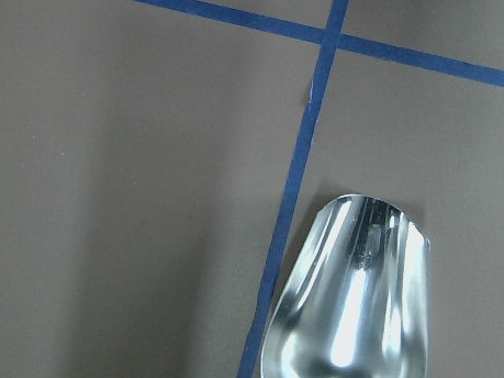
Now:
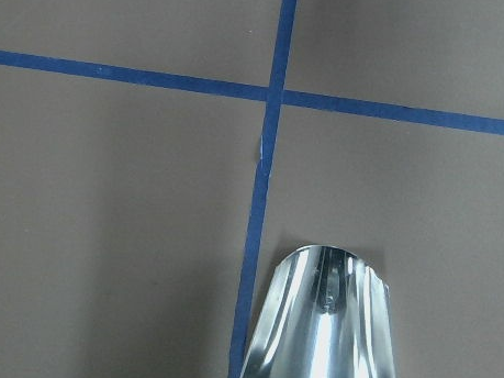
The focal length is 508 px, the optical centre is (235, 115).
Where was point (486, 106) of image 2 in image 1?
out of view
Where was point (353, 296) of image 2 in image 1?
[392, 249]
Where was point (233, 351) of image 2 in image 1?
[262, 290]
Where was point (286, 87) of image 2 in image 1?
[343, 31]
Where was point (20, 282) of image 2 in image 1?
[53, 205]
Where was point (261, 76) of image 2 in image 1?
[319, 17]
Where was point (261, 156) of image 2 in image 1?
[310, 100]
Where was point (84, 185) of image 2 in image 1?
[124, 113]
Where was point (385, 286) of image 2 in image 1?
[426, 242]
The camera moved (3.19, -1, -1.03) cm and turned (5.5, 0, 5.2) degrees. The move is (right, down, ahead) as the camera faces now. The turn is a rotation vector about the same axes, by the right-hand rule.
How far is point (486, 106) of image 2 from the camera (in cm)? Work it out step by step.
In image 1: out of view, so can't triangulate
Depth ≈ 33.4 cm
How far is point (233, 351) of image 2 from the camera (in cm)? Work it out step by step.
In image 1: (262, 290)
Lens distortion: small
With the camera's turn undone = (262, 290) rotated by (-5.5, 0, -5.2) degrees = (282, 343)
Parallax in x = 282 - 233 = 49 px
Pixels from centre = 282 - 235 = 47 px
Depth = (focal length · move right - pixels from centre · move ahead) / parallax = (508 · 3.19 - 47 · (-1.03)) / 49 = (1620.52 - (-48.41)) / 49 = 1668.93 / 49 = 34.1 cm
